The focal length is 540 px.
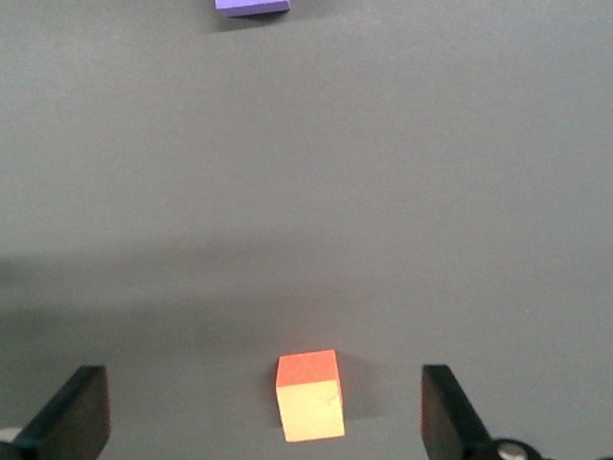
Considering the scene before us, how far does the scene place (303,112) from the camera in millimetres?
513

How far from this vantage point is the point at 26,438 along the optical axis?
11.7 centimetres

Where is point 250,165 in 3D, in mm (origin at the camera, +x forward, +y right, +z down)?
(528, -56, -65)

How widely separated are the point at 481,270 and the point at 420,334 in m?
0.093

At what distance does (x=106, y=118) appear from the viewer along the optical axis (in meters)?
0.516

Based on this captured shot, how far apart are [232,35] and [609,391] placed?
54.2 centimetres

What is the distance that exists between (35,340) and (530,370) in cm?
53.9

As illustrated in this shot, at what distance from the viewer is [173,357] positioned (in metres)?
0.587

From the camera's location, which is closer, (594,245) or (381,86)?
(381,86)

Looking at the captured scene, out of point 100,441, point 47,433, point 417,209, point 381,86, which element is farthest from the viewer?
point 417,209

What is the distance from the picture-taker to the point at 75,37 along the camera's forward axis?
0.495 meters

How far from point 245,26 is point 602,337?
485mm

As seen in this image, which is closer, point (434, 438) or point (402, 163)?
point (434, 438)

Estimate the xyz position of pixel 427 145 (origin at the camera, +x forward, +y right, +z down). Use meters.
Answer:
(0.521, 0.118, -0.083)

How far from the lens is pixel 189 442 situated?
0.617 meters

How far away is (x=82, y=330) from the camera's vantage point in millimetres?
580

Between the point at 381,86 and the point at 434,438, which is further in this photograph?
the point at 381,86

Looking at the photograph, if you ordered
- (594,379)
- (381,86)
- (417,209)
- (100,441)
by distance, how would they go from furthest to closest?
1. (594,379)
2. (417,209)
3. (381,86)
4. (100,441)

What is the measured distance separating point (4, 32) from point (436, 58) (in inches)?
16.41

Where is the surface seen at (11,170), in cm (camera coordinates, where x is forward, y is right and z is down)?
(53.2, -30.2, -6.1)

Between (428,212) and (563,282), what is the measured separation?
0.525 ft

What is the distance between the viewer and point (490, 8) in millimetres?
485

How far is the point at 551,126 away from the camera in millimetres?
514
